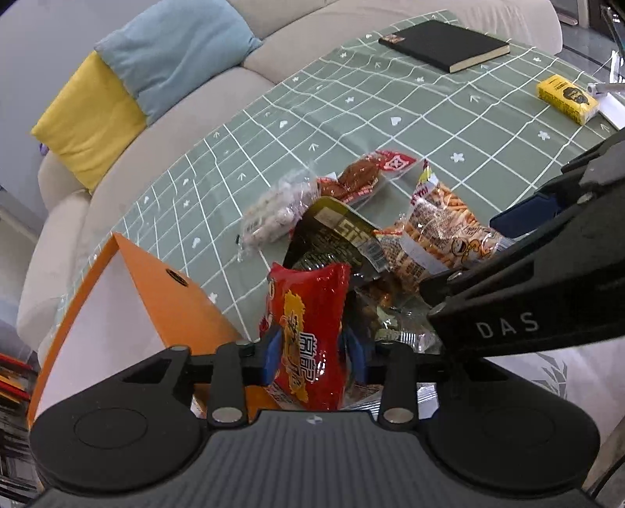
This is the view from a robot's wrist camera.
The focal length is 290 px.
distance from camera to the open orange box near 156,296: 17 centimetres
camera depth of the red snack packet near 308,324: 13 centimetres
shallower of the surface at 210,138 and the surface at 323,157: The surface at 323,157
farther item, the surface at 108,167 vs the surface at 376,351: The surface at 108,167
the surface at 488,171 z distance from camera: 22 centimetres
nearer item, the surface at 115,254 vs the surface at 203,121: The surface at 115,254
